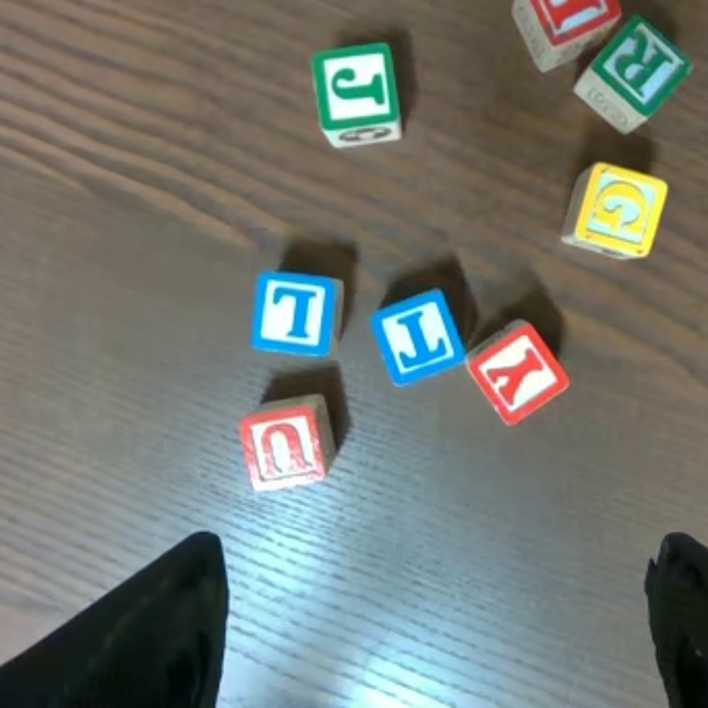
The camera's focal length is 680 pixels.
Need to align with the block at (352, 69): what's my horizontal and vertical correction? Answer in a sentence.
The offset is 3.0 centimetres left and 5.1 centimetres up.
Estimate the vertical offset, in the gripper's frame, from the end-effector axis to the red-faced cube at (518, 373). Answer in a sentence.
The TCP, moving up or down in gripper coordinates to center on the red-faced cube at (518, 373), needs to go 5.6 centimetres down.
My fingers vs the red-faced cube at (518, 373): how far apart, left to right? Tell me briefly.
Something like 3.3 centimetres right.
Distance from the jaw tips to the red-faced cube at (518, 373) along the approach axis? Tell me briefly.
Estimated 15.8 centimetres.
